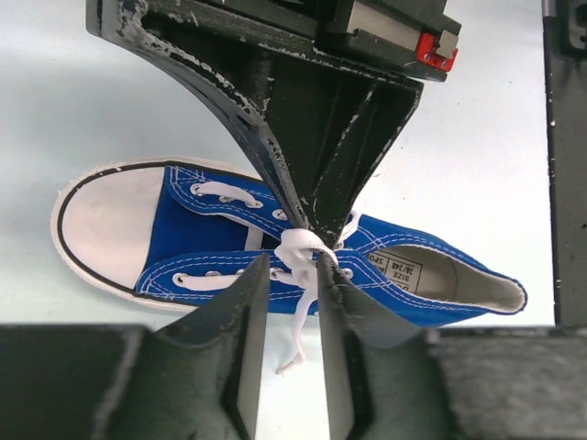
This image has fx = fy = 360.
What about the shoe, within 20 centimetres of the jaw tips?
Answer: yes
